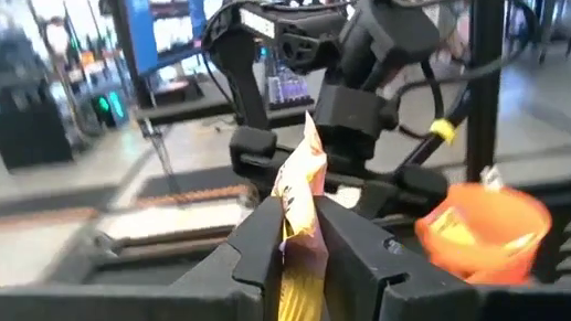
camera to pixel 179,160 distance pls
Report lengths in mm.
Close to 3566mm.
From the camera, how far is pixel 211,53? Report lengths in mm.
Around 568mm.
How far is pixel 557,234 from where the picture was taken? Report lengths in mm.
I'd estimate 663mm.
